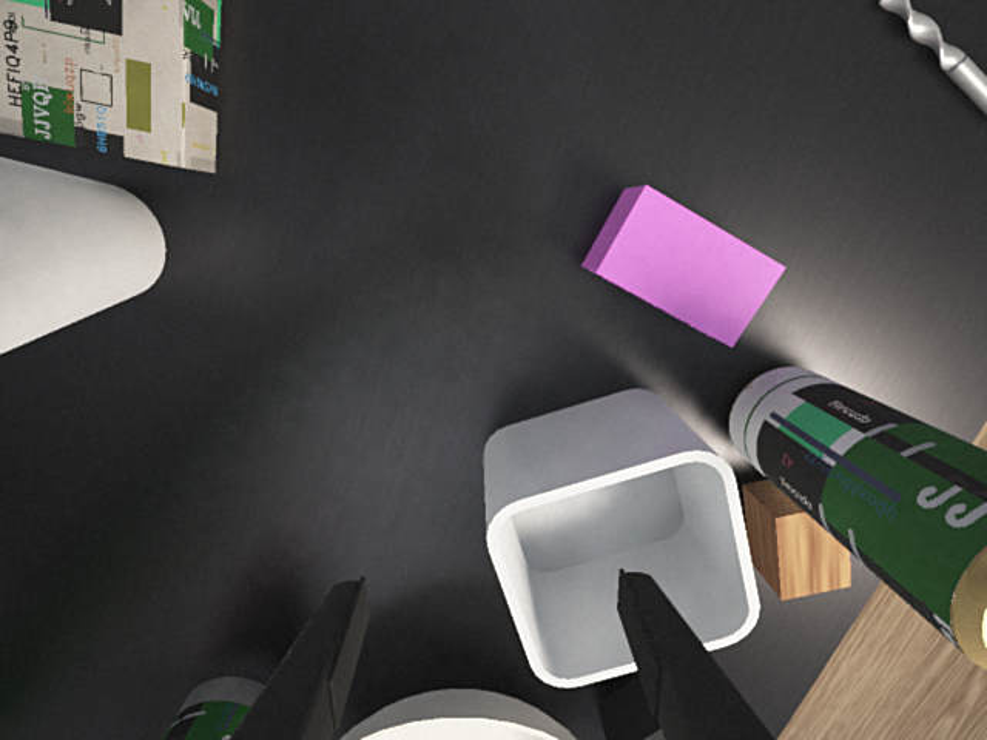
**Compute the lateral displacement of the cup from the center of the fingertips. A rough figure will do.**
I'd say 13 cm left.

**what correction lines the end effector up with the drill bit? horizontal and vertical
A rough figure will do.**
Shift 19 cm right and 12 cm up.

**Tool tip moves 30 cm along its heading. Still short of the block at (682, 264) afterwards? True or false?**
False.

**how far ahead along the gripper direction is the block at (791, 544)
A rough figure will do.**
Around 14 cm forward.

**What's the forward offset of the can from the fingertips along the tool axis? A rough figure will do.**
It's 7 cm.

